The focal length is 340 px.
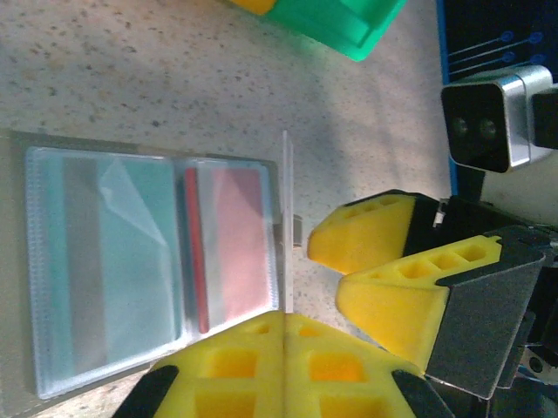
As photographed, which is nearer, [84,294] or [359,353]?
[359,353]

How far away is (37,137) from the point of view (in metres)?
0.13

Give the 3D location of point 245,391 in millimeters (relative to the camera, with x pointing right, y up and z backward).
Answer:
(-6, -31, -57)

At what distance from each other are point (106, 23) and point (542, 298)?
22.0 centimetres

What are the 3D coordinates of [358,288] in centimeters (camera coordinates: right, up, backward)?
(3.0, -3.0, -12.6)

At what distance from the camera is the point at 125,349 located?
0.15 m

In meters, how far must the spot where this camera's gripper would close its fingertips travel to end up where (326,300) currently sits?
0.19

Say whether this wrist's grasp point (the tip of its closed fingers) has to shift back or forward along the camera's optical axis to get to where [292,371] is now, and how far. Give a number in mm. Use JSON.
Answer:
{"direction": "back", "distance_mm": 31}

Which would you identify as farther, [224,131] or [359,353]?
[224,131]

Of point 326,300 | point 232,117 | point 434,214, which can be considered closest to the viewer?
point 434,214

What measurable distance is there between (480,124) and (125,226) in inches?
6.54

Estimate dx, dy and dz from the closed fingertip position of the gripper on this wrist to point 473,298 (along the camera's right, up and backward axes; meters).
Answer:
(0.063, 0.004, -0.019)

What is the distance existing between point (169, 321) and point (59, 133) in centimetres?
9.6

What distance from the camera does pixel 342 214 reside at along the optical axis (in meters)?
0.19

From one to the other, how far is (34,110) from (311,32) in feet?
0.58

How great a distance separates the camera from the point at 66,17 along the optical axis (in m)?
0.14

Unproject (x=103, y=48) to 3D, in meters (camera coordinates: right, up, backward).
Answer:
(-0.081, 0.074, -0.155)

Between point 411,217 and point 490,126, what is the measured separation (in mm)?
60

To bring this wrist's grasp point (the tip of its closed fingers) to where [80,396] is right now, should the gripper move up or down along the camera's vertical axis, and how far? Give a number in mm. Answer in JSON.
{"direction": "down", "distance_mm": 44}

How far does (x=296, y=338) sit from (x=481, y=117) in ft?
0.45

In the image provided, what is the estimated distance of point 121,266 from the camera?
146 mm

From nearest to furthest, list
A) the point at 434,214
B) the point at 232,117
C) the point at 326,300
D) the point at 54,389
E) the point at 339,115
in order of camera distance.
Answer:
the point at 54,389 < the point at 434,214 < the point at 232,117 < the point at 326,300 < the point at 339,115

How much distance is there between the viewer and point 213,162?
0.18 m

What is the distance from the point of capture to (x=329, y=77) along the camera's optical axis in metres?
0.30

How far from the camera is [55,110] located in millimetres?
139

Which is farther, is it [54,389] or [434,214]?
[434,214]

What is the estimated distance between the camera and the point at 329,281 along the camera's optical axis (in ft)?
0.92
